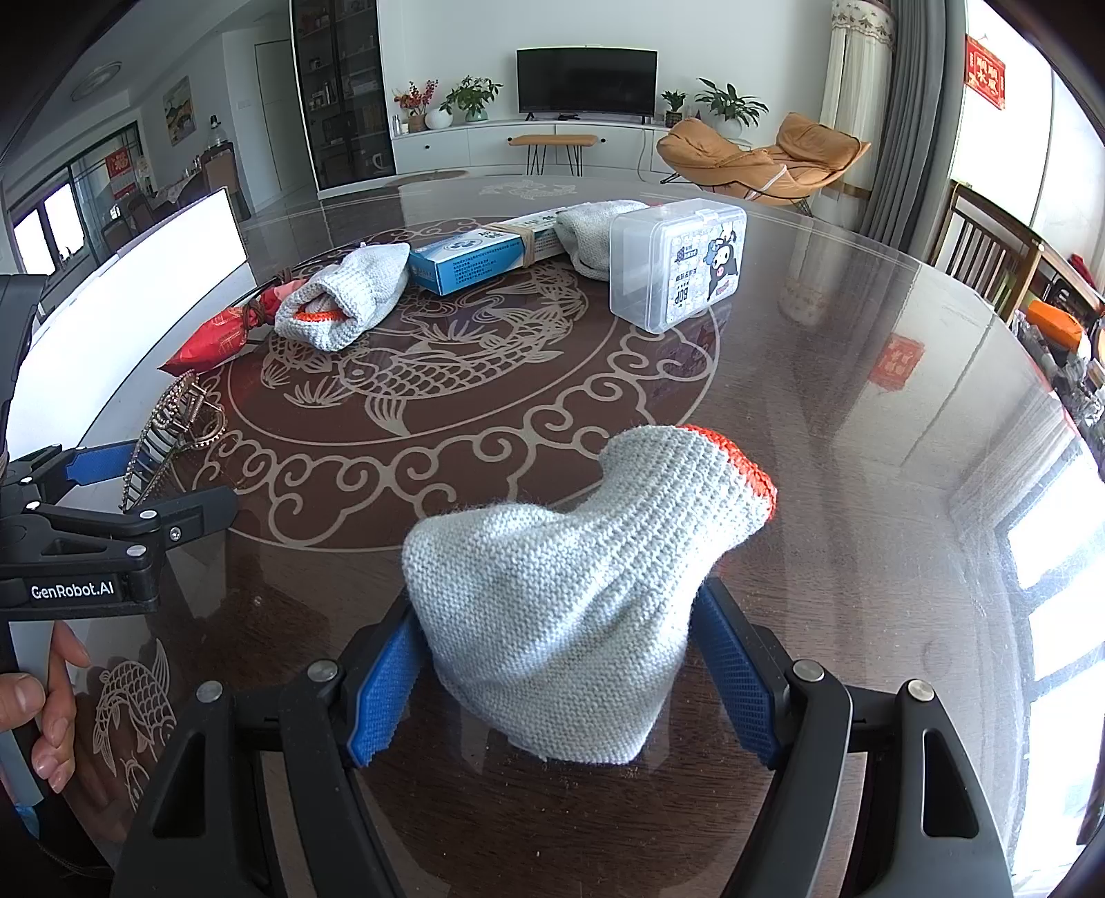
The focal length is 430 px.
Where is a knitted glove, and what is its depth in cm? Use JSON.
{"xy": [554, 619], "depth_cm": 8.8}
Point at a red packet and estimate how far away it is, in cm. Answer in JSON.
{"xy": [220, 338], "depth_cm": 19.4}
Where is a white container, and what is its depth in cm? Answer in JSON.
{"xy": [677, 253], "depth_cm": 17.5}
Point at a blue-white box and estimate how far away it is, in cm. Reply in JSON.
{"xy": [462, 260], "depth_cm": 21.9}
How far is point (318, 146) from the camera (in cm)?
220.7
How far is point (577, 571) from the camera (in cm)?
9.1
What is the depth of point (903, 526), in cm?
13.5
